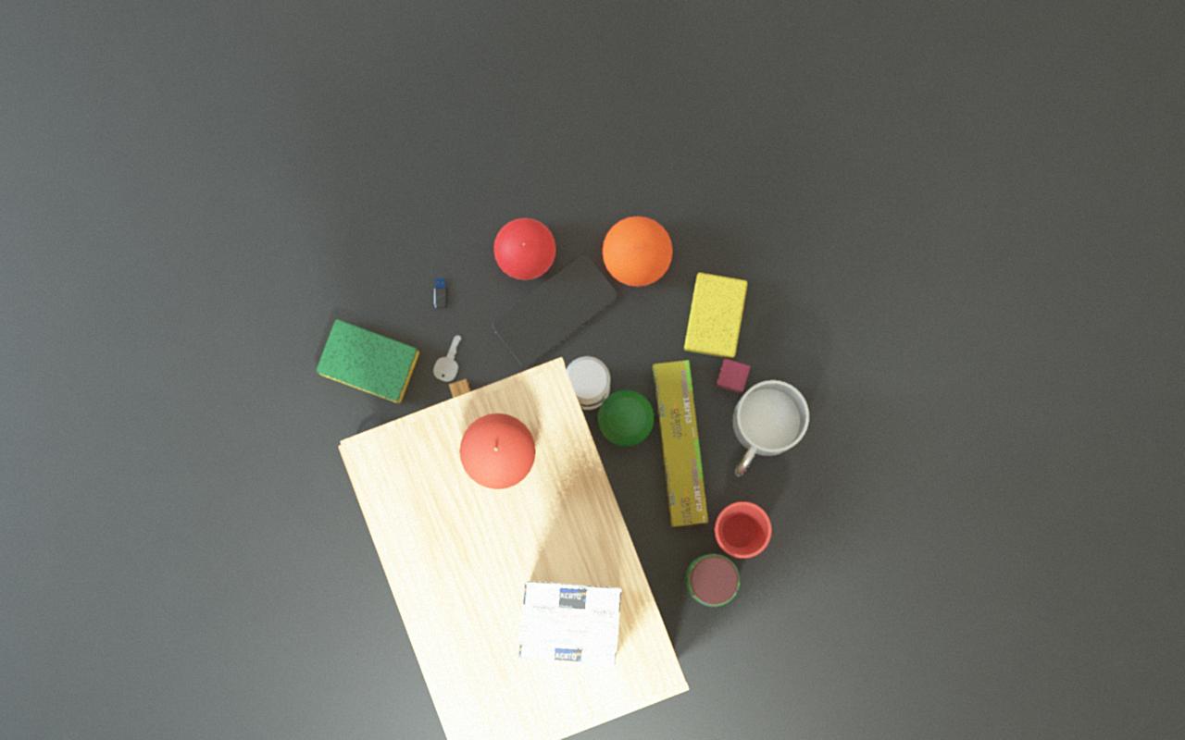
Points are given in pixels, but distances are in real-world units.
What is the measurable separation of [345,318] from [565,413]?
0.670m

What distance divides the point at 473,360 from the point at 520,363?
0.058 metres

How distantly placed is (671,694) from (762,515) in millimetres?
557

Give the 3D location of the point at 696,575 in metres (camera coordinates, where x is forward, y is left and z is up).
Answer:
(2.796, -0.121, -0.238)

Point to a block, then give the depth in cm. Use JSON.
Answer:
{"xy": [732, 376], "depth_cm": 289.0}

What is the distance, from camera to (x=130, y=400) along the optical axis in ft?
9.583

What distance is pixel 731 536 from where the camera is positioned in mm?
2901

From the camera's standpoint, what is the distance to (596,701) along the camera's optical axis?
230.2 cm

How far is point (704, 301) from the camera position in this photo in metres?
2.896

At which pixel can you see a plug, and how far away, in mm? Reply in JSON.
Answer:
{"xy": [440, 293], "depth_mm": 2923}

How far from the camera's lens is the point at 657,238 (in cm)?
286.5

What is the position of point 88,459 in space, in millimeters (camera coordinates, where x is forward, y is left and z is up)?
(2915, 608, -108)

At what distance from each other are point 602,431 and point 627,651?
60.3 cm

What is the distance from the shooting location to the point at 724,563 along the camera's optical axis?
2798 millimetres

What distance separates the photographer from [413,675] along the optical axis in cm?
289.3

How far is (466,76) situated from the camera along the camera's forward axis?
2952mm
